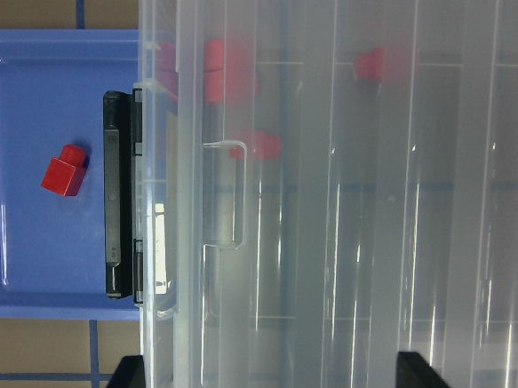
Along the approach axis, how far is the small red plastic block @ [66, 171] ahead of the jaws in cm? The fingertips would draw level with the small red plastic block @ [66, 171] after a forward move of 31.3 cm.
